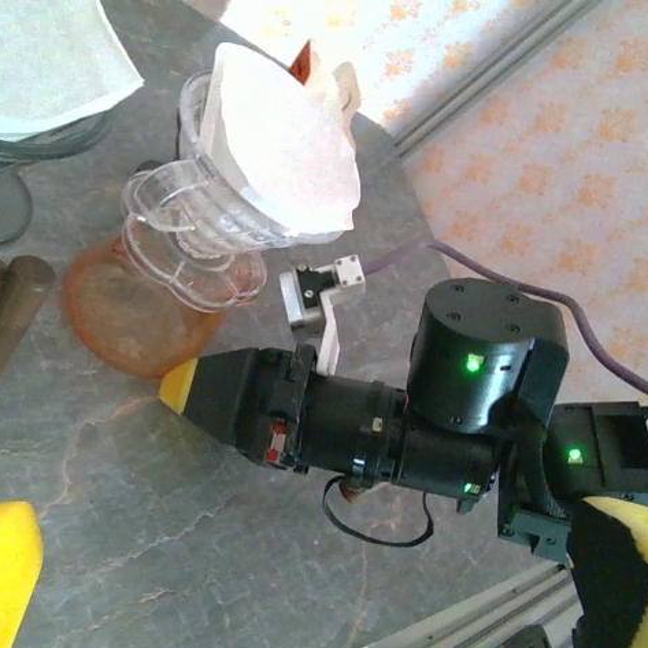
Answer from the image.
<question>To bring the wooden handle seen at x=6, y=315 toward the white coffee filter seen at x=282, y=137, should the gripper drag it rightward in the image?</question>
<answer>yes</answer>
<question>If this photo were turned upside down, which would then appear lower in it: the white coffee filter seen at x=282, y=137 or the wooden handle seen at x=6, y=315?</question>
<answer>the white coffee filter</answer>
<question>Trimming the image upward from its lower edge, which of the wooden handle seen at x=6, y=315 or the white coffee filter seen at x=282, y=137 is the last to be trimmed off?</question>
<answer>the white coffee filter</answer>
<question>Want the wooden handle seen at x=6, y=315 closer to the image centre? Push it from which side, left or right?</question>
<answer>left</answer>
